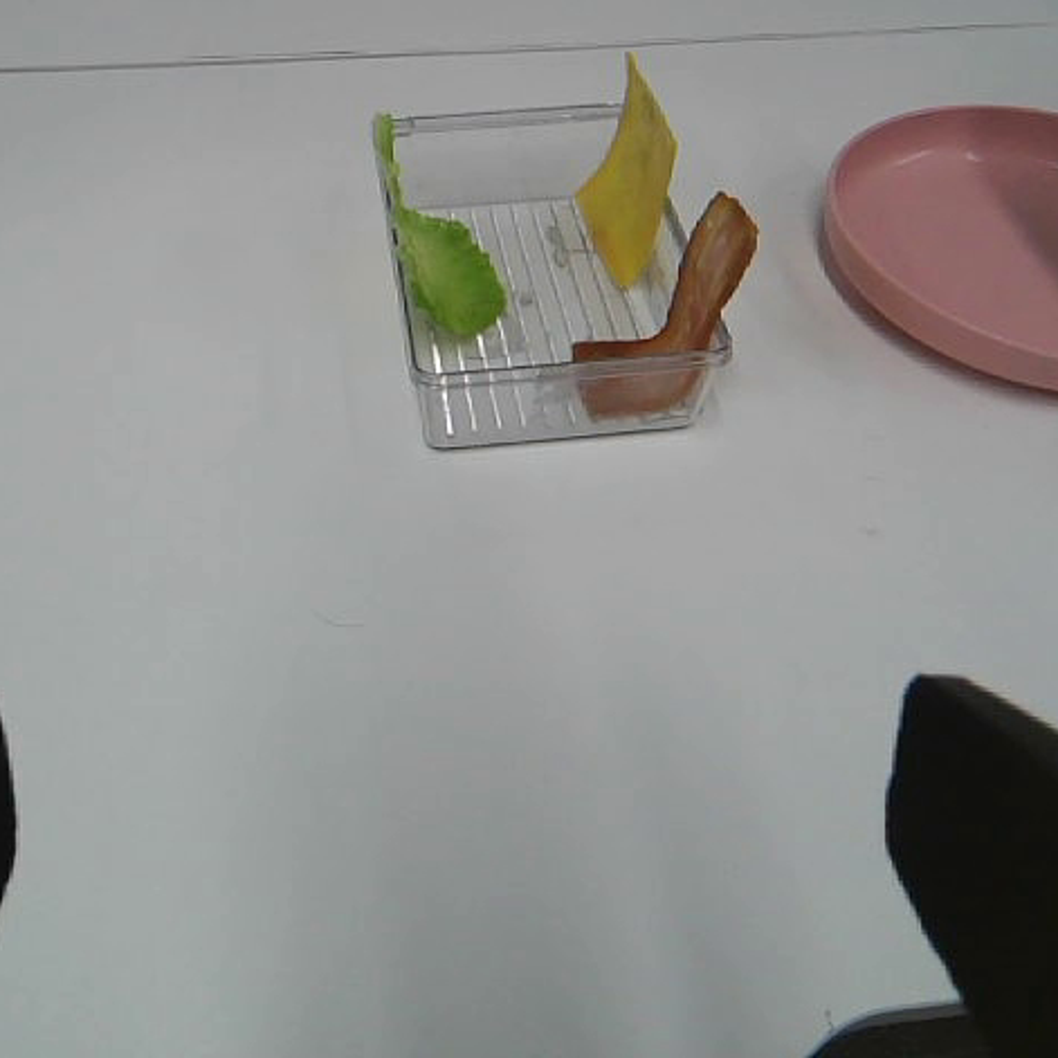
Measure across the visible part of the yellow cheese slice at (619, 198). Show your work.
Physical size ~ 8.6 cm
Endpoints: (604, 263), (647, 87)
Size in pixels = sqrt((647 - 604)**2 + (263 - 87)**2) = 181 px
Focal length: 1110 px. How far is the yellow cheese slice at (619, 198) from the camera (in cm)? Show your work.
Depth = focal length * physical size / size in pixels = 1110 * 8.6 / 181 = 52.7 cm
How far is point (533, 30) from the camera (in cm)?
71.6
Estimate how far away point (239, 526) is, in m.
0.45
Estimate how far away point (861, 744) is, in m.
0.39
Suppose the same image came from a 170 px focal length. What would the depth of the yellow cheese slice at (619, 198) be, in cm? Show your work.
Depth = focal length * physical size / size in pixels = 170 * 8.6 / 181 = 8.1 cm
